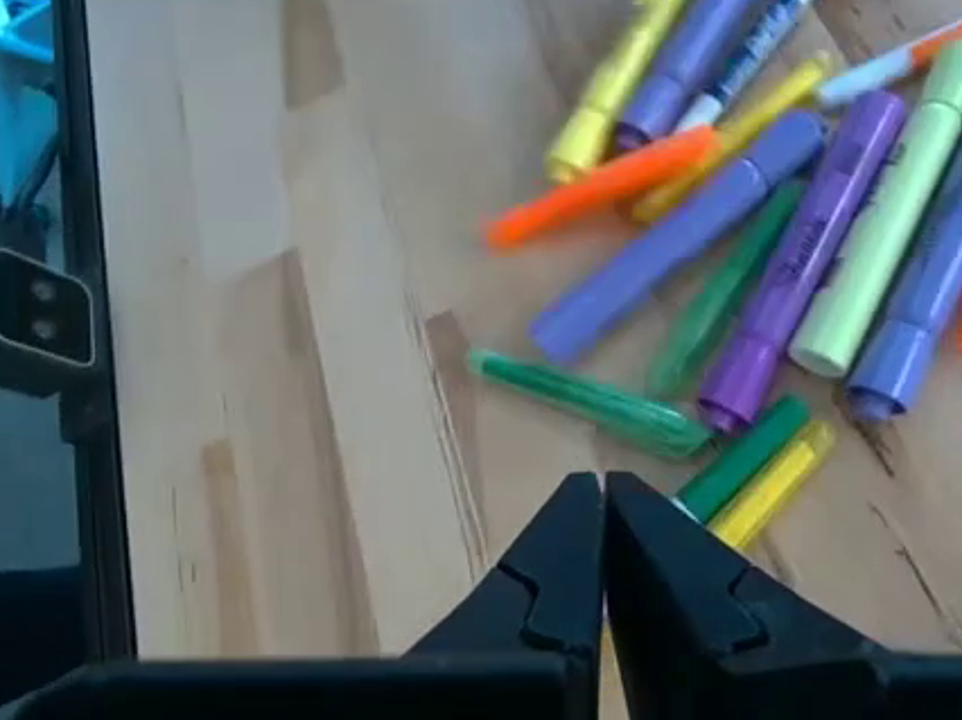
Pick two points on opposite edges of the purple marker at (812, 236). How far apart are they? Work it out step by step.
True span ≈ 12.1 cm
Edge pixels: (716, 427), (886, 93)
Span in pixels = √((886 − 716)² + (427 − 93)²) = 375 px
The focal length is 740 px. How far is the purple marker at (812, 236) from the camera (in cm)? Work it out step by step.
Depth = focal length × true span ÷ span in pixels = 740 × 12.1 ÷ 375 = 23.9 cm
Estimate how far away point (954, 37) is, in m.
0.243
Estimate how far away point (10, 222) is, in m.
0.307
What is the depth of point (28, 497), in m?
1.359
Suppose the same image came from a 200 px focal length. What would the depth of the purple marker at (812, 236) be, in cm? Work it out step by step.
Depth = focal length × true span ÷ span in pixels = 200 × 12.1 ÷ 375 = 6.5 cm
